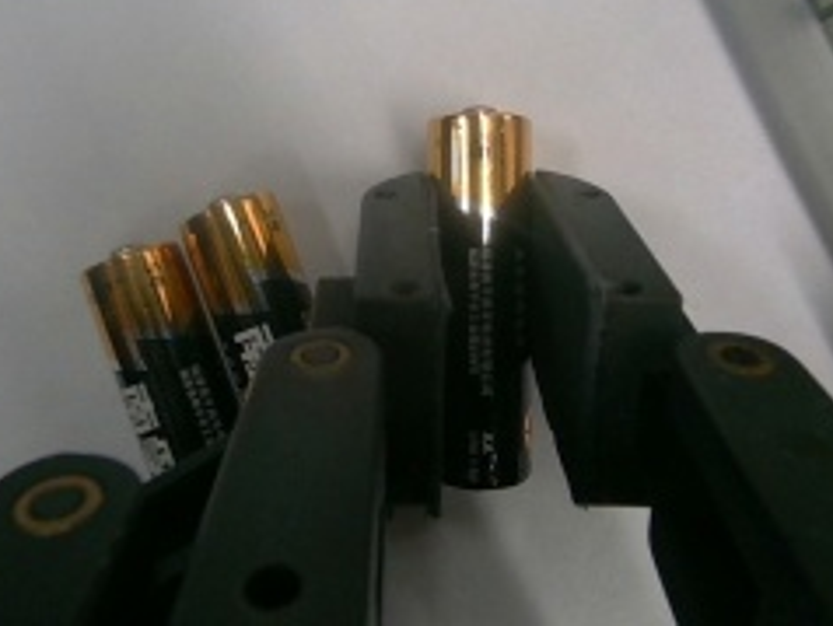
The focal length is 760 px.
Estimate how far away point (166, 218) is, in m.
0.116
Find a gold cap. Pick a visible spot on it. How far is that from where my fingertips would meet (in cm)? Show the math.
Where the fingertips would meet: pixel (468, 250), depth ≈ 11.2 cm
Gold cap: pixel (484, 134), depth ≈ 8.9 cm
Forward = object depth − fingertip depth = 8.9 − 11.2 = -2.3 cm
Right of the fingertips ≈ 0.0 cm
Down from the fingertips ≈ -1.5 cm
Straight-line distance = √(forward² + right² + down²) = √((-2.3)² + 0.0² + (-1.5)²) = 2.7 cm
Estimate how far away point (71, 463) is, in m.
0.061
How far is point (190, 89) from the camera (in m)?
0.117
